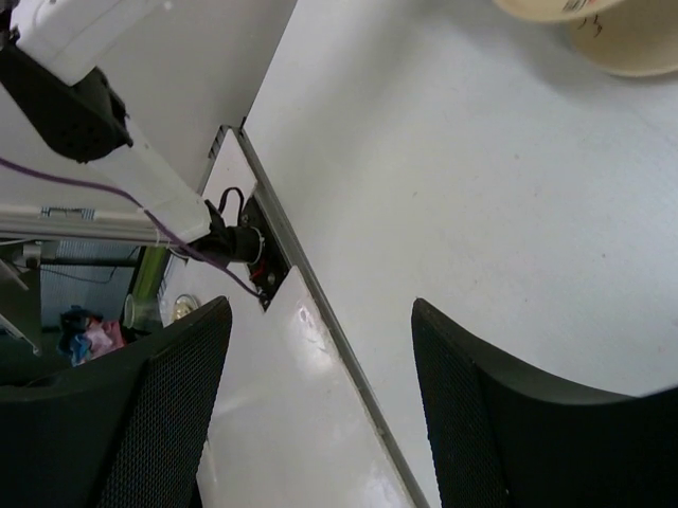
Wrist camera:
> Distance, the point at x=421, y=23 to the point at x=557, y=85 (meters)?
Around 0.198 m
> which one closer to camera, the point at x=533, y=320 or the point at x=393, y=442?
The point at x=533, y=320
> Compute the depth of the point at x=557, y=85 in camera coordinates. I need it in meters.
Around 0.352 m
